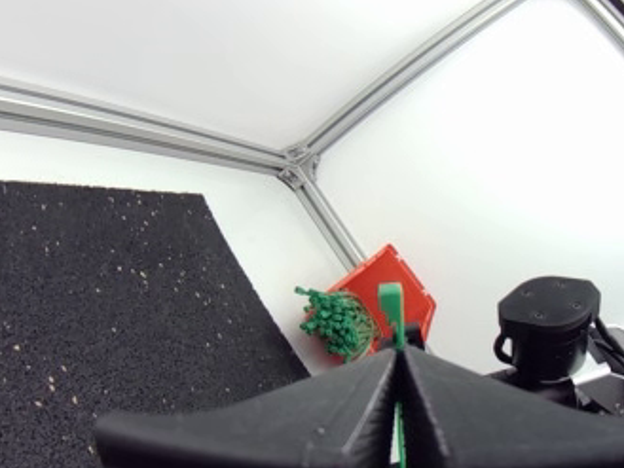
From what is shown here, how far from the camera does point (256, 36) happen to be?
569mm

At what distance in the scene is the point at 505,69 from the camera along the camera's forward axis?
763mm

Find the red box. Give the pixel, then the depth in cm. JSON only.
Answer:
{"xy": [414, 288], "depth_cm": 73.8}

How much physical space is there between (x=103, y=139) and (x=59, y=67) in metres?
0.12

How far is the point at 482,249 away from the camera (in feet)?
2.62

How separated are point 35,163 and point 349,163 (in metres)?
0.66

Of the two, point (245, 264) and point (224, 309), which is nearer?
point (224, 309)

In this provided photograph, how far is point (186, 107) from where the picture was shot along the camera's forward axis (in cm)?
61.9

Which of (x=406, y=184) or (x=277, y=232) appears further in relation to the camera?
(x=406, y=184)

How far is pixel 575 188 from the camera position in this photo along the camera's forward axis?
0.71 metres

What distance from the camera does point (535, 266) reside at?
75.2 centimetres

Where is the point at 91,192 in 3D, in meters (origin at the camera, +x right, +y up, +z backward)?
(-0.240, 0.044, -0.422)

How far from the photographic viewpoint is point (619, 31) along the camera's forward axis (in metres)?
0.63

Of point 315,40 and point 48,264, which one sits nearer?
point 48,264

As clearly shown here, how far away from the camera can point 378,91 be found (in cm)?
85.4

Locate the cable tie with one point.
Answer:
(401,442)

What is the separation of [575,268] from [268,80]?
66.5 cm

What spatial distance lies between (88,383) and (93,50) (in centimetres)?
35.6

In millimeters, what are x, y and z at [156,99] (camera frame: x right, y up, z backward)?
(-227, 187, -565)
